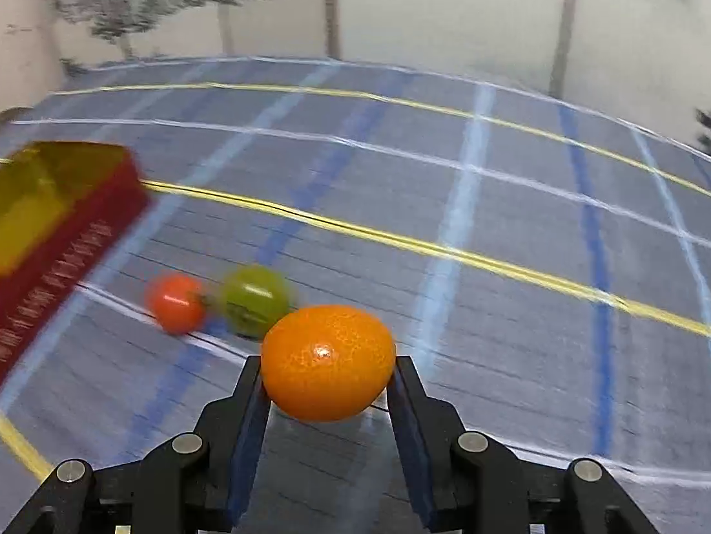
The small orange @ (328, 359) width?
1.4 in

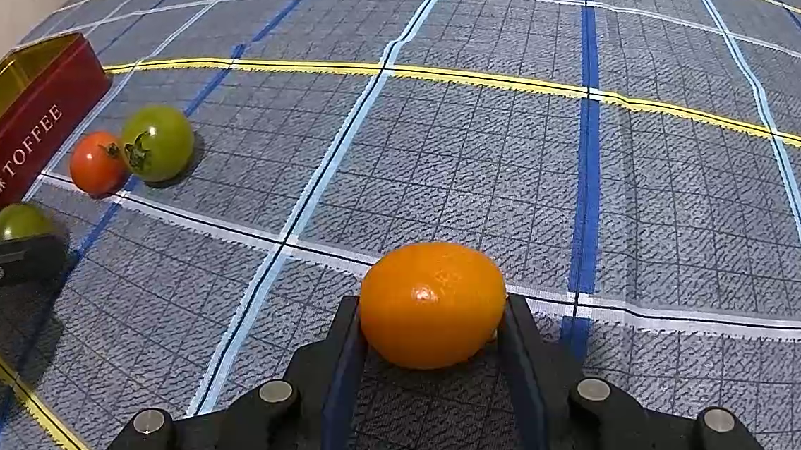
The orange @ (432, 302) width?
1.4 in

